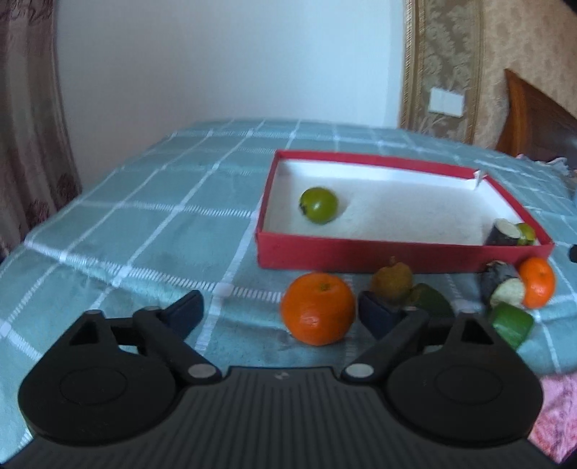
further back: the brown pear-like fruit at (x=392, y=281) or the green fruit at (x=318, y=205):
green fruit
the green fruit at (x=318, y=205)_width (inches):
1.4
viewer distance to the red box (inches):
7.4
